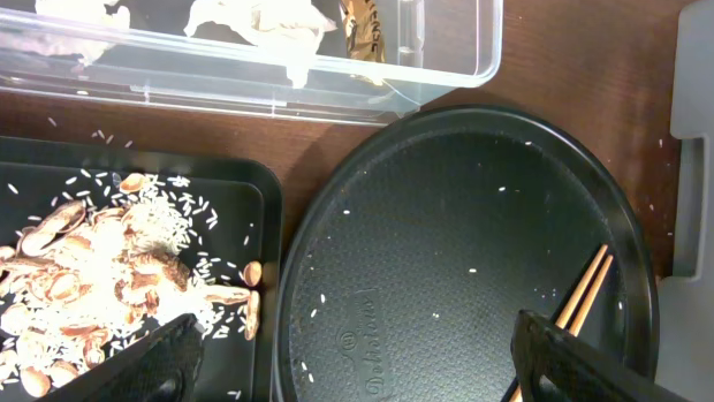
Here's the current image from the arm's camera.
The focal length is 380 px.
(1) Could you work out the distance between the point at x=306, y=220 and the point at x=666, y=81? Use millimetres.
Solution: Roughly 442 millimetres in a straight line.
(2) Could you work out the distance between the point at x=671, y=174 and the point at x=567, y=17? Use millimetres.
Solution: Roughly 209 millimetres in a straight line.
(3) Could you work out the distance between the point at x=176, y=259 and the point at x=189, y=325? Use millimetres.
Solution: Roughly 188 millimetres in a straight line.
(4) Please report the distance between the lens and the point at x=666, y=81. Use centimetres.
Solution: 42 centimetres.
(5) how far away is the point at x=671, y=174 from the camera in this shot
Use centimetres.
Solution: 41 centimetres or so.
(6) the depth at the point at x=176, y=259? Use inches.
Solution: 10 inches.
